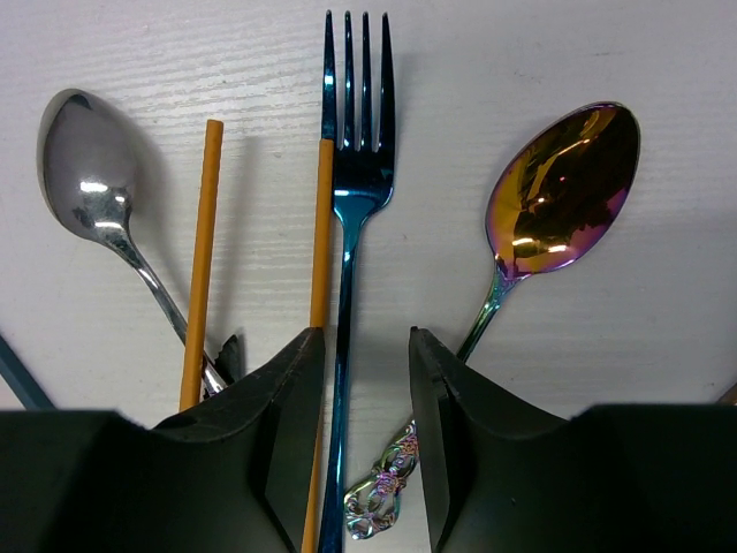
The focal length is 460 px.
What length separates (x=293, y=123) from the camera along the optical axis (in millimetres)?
144

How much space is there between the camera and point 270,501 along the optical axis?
3.01 inches

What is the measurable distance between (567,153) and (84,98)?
0.493 ft

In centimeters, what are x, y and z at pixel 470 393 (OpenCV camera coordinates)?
(2.0, 2.3, 8.8)

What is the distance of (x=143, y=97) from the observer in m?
0.147

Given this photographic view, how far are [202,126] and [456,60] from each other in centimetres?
8.3

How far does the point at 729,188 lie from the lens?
0.133 m

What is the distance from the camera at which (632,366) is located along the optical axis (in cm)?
14.6

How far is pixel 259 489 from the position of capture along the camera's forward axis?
0.070 metres

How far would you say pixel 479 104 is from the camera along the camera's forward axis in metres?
0.136

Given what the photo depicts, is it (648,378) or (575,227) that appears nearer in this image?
(575,227)

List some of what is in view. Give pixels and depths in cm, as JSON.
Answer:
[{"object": "silver spoon", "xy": [83, 163], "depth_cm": 14.0}]

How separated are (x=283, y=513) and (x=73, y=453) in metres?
0.064

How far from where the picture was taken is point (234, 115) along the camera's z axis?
5.72 inches

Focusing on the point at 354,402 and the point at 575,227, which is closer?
the point at 575,227

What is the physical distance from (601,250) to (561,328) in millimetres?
28

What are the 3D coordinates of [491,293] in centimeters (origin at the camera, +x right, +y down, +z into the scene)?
(4.1, 0.6, 14.5)
